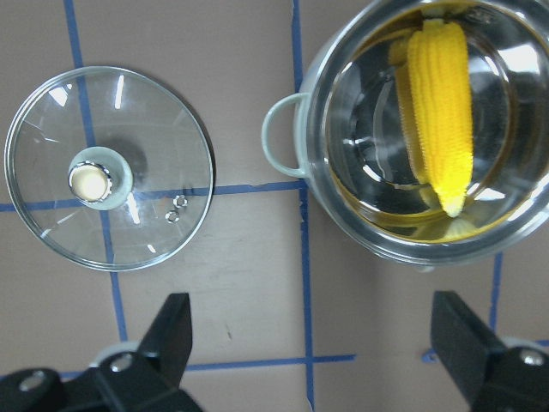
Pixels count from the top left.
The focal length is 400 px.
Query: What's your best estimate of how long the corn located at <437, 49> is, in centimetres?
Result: 18.3 cm
